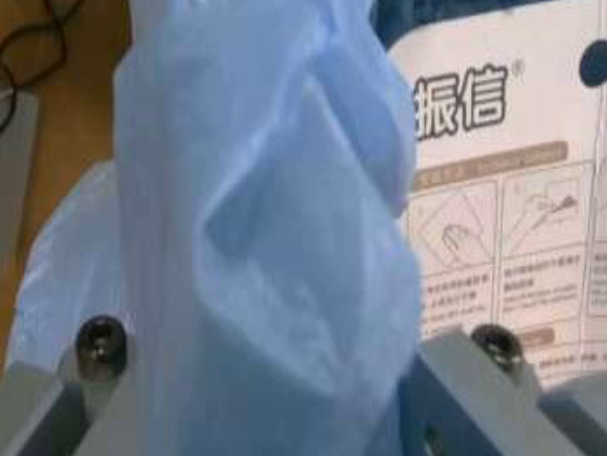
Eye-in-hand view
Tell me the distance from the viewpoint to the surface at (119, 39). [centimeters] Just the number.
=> 123.3
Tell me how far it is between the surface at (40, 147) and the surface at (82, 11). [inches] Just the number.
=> 12.0
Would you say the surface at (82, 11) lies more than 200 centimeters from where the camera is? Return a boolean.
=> false
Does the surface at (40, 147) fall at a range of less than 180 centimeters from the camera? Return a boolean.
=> true
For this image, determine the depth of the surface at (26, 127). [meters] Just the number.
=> 1.008
